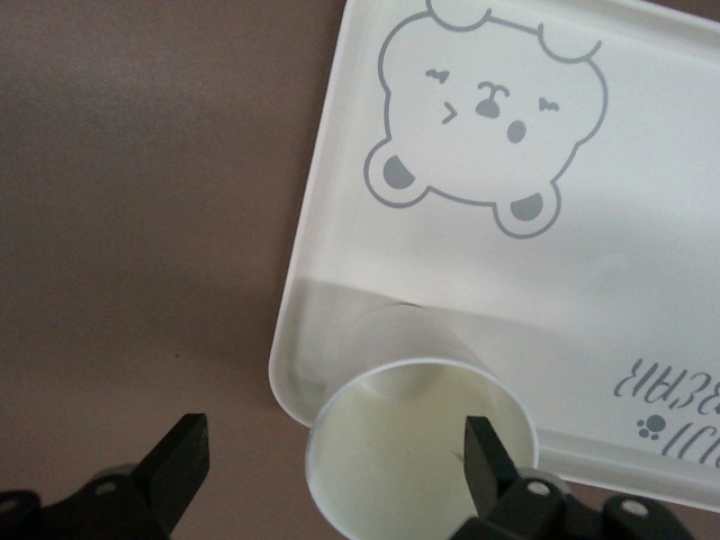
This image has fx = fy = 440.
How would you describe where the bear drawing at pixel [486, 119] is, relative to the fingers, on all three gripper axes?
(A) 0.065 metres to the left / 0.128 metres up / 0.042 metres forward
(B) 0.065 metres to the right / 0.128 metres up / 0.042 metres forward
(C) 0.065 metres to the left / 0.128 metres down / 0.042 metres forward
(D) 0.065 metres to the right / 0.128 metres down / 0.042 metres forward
B
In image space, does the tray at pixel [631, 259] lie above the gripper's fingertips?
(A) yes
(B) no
A
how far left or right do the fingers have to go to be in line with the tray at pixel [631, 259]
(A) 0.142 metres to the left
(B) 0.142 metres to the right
B
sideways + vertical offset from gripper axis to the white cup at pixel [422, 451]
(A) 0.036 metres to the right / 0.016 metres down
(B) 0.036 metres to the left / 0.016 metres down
A
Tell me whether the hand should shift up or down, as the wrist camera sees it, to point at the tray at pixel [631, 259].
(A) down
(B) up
B
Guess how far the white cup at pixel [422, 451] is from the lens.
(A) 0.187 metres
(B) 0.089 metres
A
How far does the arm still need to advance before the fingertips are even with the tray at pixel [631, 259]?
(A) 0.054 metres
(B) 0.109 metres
A
